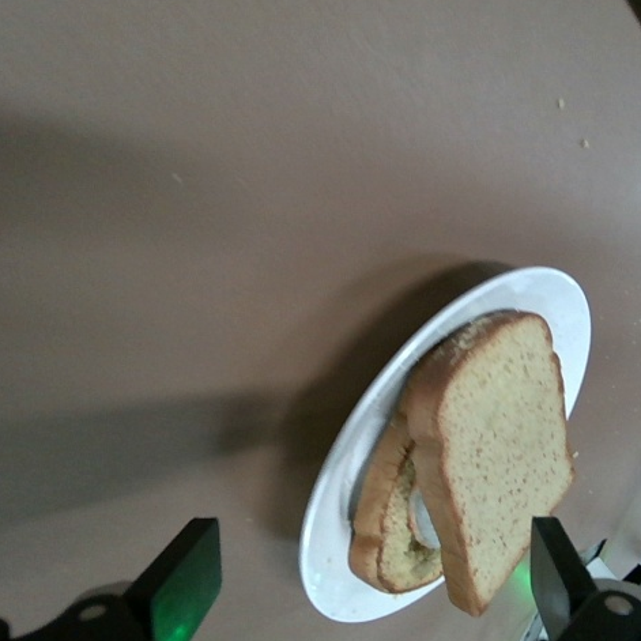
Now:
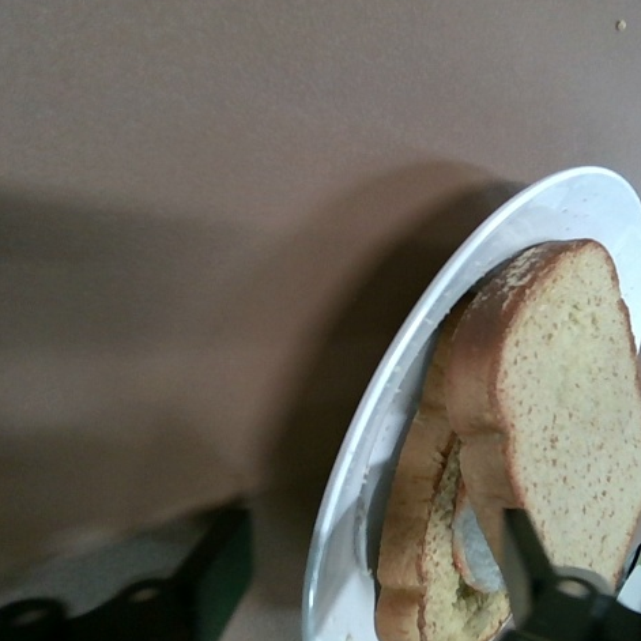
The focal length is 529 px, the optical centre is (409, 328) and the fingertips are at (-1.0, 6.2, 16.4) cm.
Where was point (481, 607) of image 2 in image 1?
[426, 559]
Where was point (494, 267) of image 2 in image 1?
[457, 329]
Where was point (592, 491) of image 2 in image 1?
[508, 488]
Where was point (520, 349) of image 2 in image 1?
[459, 390]
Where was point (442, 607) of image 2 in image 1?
[396, 553]
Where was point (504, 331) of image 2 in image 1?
[447, 379]
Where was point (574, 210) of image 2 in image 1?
[522, 292]
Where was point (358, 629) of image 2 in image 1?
[336, 557]
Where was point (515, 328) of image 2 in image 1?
[456, 377]
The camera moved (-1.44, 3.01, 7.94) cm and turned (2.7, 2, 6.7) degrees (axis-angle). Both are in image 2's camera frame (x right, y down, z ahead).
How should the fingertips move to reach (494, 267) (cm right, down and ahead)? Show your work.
Match in image 1: (457, 329)
Lens distortion: small
Corrected for the turn = (457, 329) rotated by (-2.7, -2, -6.7) degrees = (440, 349)
Parallax in y = 349 - 267 = 82 px
Pixels from centre = 349 - 328 = 21 px
Depth = (focal length * move down - pixels from centre * move ahead) / parallax = (529 * 3.01 - 21 * 7.94) / 82 = (1592.29 - 166.74) / 82 = 1425.55 / 82 = 17.4 cm
Right of the camera = (x - centre x) * depth / focal length = (494 - 409) * 17.4 / 529 = 2.8 cm
Down from the camera = (y - centre y) * depth / focal length = (267 - 328) * 17.4 / 529 = -2.0 cm
Offset = (right, down, depth) - fingertips = (2.8, -2.0, 17.4) - (-1.0, 6.2, 16.4) = (3.8, -8.2, 1.0) cm
Would the fingertips close on that exact spot? no
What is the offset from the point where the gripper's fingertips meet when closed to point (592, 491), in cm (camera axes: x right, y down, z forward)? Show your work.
Match in image 1: (508, 488)
Lens distortion: small
Corrected for the turn = (508, 488) rotated by (-2.7, -2, -6.7) degrees = (510, 503)
Parallax in x = 510 - 592 = -82 px
Pixels from centre = 510 - 409 = 101 px
Depth = (focal length * move right - pixels from centre * move ahead) / parallax = (529 * (-1.44) - 101 * 7.94) / (-82) = (-761.76 - 801.94) / (-82) = -1563.7 / (-82) = 19.1 cm
Right of the camera = (x - centre x) * depth / focal length = (592 - 409) * 19.1 / 529 = 6.6 cm
Down from the camera = (y - centre y) * depth / focal length = (491 - 328) * 19.1 / 529 = 5.9 cm
Offset = (right, down, depth) - fingertips = (6.6, 5.9, 19.1) - (-1.0, 6.2, 16.4) = (7.6, -0.3, 2.7) cm
Would the fingertips close on that exact spot? no
